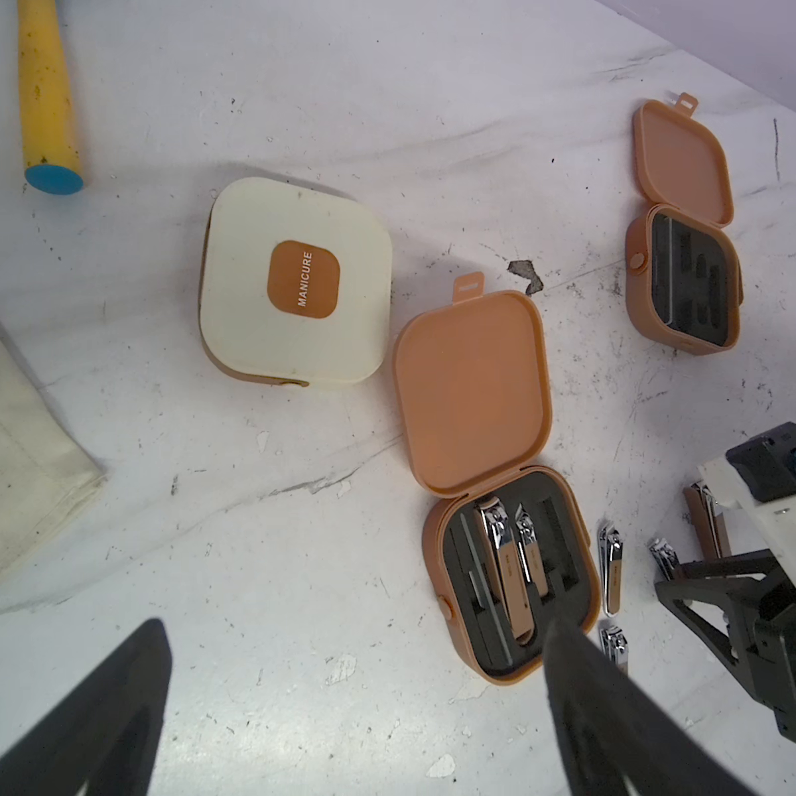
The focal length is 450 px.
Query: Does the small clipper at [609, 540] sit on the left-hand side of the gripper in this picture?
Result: No.
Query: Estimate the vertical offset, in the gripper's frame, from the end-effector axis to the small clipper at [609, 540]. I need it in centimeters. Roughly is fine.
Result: 14 centimeters down.
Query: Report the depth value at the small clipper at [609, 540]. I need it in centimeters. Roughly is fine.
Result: About 32 centimeters.
